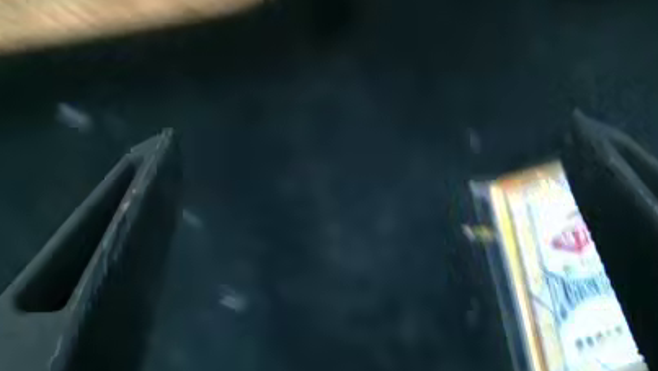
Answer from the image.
1. please estimate depth for the spot at column 575, row 48
Roughly is fine.
That's 23 cm.
2. What's the length of the vector from the spot at column 588, row 144 to the spot at column 575, row 48? Roughly is fine.
Just about 14 cm.
3. Checking: how far is the spot at column 175, row 105 from the spot at column 528, row 30? Roughly is fine.
Approximately 15 cm.
4. Can you measure the spot at column 159, row 82 to the spot at column 355, row 180? Roughly is fine.
Roughly 8 cm.
